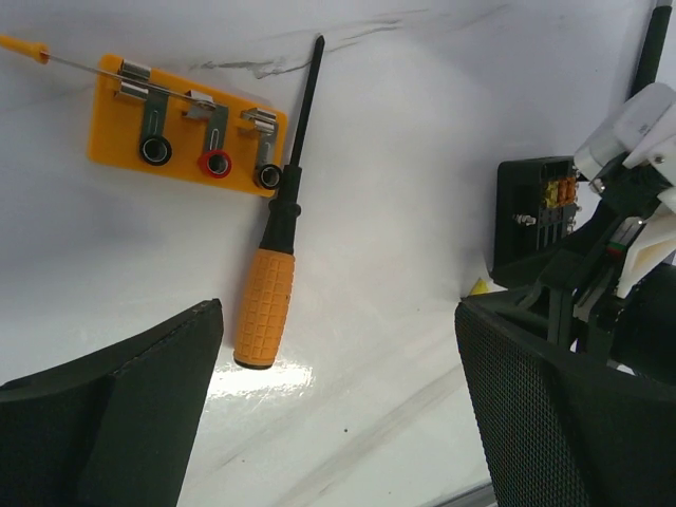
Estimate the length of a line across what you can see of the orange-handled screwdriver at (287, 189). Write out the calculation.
Actual size ≈ 16.1 cm
Edge pixels: (252, 368), (318, 37)
Size in pixels = sqrt((318 - 252)^2 + (368 - 37)^2) = 338 px
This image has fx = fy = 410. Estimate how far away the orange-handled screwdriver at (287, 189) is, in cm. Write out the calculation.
Distance = focal length * actual size / size in pixels = 410 * 16.1 / 338 = 19.5 cm
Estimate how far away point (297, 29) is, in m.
0.196
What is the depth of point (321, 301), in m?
0.232
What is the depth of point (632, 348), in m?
0.198
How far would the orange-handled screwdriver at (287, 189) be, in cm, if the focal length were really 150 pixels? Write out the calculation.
Distance = focal length * actual size / size in pixels = 150 * 16.1 / 338 = 7.1 cm
